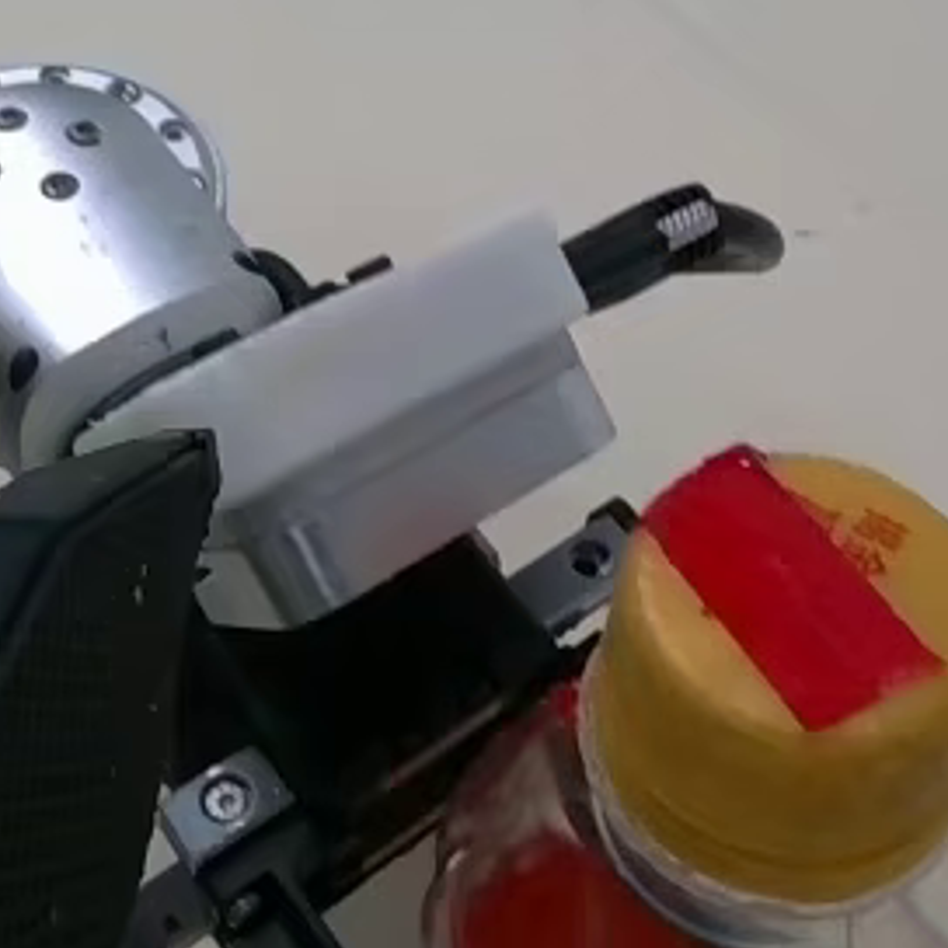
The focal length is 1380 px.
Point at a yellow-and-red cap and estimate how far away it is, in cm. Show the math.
Pixel: (792, 636)
Edges: (737, 888), (853, 468)
Apparent size = sqrt((853 - 737)**2 + (888 - 468)**2) = 436 px
True size ~ 3.3 cm
Depth = focal length * true size / apparent size = 1380 * 3.3 / 436 = 10.4 cm
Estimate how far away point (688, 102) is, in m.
0.500
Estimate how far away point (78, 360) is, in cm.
18.6
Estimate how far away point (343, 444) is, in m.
0.139
